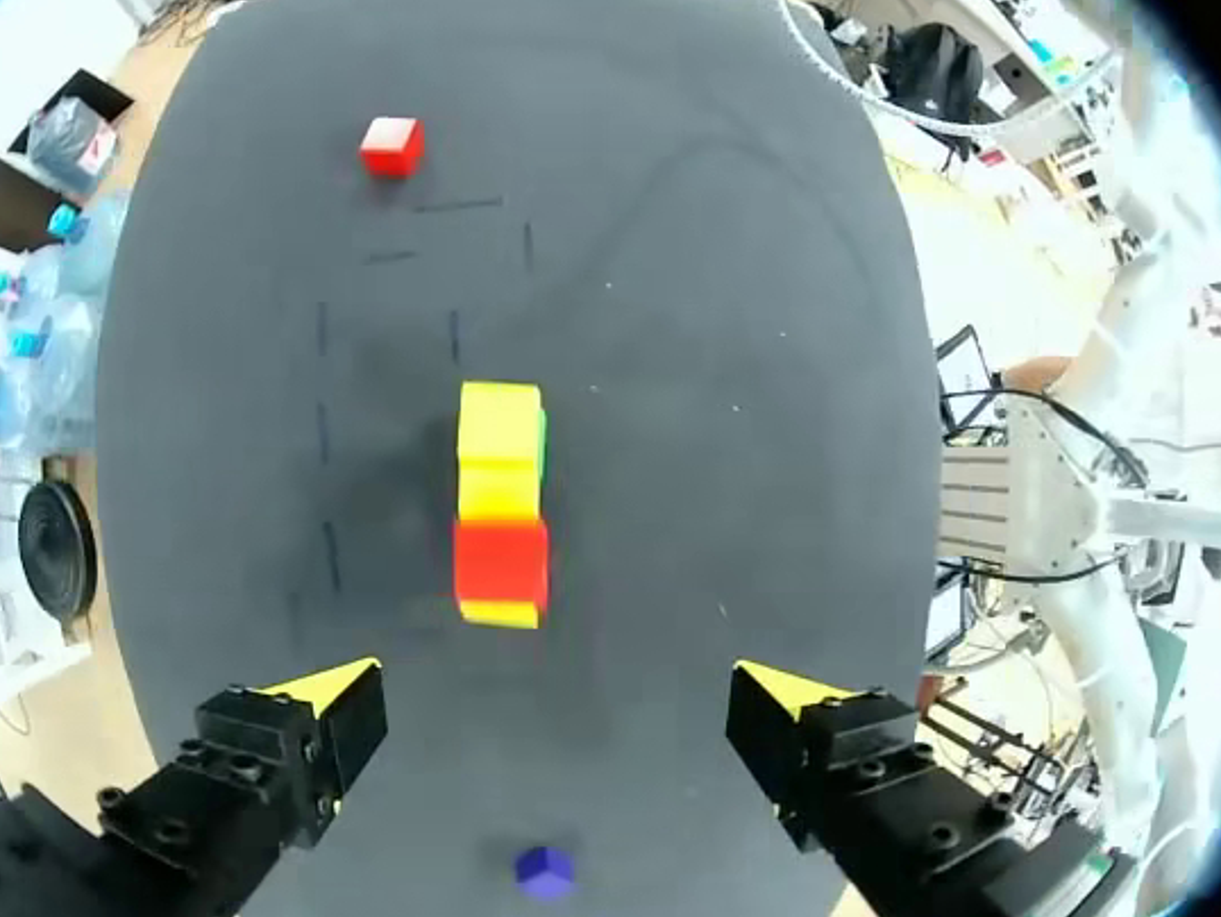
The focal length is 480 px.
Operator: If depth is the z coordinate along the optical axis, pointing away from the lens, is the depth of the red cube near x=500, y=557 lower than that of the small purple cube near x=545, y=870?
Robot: Yes.
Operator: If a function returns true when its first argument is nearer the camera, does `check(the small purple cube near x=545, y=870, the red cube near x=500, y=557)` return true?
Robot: No.
